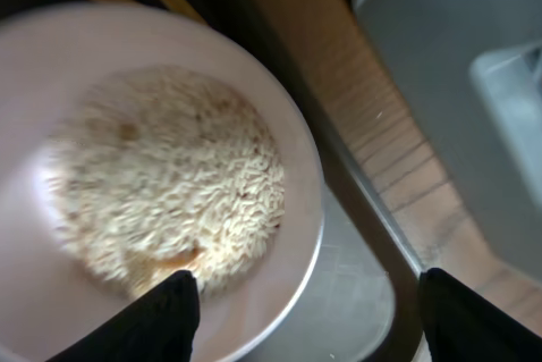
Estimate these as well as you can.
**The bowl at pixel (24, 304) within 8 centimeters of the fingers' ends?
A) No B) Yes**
A) No

